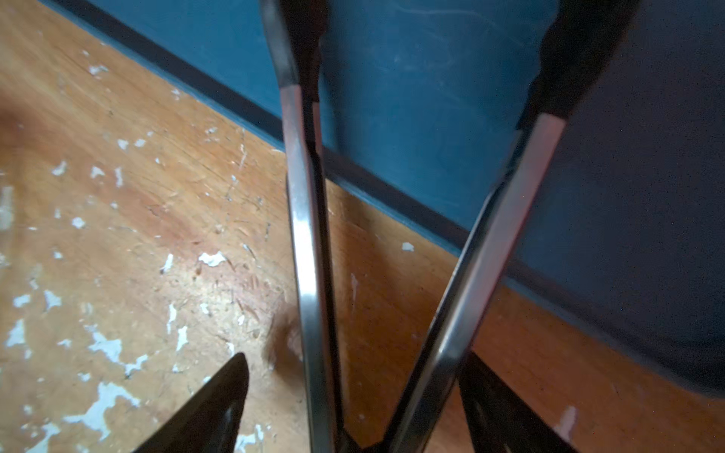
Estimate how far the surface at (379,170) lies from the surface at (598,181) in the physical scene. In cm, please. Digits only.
8.0
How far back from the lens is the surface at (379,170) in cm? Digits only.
9.9
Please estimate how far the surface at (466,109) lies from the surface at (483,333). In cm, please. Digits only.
8.1
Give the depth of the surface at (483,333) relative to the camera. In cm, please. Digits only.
10.0
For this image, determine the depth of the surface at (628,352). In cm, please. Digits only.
8.7
